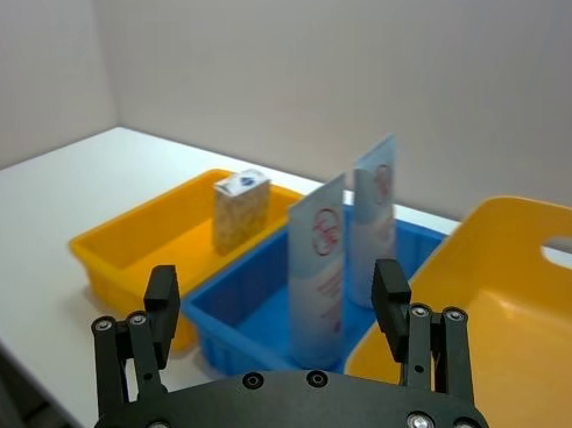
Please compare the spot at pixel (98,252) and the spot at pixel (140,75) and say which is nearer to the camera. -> the spot at pixel (98,252)
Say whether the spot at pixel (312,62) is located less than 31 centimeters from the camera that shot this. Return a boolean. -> false
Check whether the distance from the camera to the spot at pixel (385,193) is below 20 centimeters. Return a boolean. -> false
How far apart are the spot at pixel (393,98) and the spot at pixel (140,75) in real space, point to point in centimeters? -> approximately 53.7 centimeters
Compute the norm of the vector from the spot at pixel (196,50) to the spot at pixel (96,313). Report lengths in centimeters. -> approximately 49.7 centimeters
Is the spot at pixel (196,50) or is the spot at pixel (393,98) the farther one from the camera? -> the spot at pixel (196,50)
